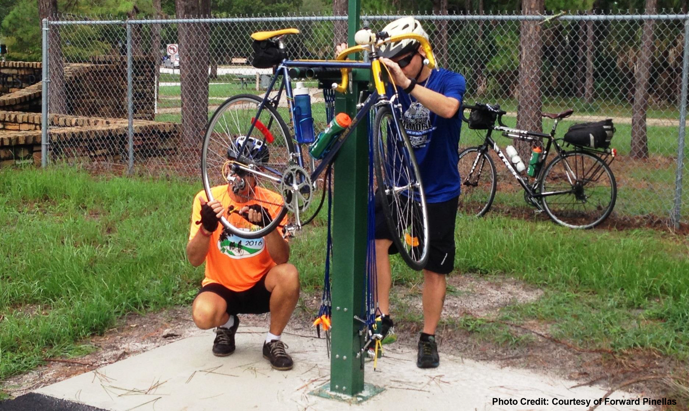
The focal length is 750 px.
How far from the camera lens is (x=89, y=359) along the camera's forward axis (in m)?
4.40

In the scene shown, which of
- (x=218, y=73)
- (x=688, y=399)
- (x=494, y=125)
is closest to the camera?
(x=688, y=399)

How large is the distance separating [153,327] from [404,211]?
199 cm

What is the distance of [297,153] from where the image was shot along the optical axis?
373 cm

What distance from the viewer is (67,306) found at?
508cm

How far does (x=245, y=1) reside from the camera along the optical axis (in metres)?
65.2

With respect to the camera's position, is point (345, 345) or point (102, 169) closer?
point (345, 345)

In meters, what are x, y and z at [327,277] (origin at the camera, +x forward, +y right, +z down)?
(3.93, -0.09, 0.37)

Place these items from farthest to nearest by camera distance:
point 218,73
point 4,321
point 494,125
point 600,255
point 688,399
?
1. point 218,73
2. point 494,125
3. point 600,255
4. point 4,321
5. point 688,399

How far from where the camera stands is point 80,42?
23734mm

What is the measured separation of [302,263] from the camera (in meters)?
6.01

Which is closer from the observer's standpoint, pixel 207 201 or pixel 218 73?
pixel 207 201

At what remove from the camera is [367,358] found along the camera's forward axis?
439 centimetres

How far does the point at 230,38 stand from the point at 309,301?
2024 centimetres

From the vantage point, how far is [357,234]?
3711 millimetres

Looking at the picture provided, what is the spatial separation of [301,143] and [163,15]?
31.0 meters

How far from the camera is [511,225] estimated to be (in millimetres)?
7379

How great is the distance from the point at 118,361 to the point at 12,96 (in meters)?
11.3

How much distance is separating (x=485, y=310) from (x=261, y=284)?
5.58 feet

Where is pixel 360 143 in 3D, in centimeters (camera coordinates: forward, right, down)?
(369, 8, -31)

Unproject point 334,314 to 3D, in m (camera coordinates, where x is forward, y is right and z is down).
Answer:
(3.78, -0.05, 0.55)

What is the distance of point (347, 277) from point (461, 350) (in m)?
1.20

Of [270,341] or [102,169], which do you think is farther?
[102,169]
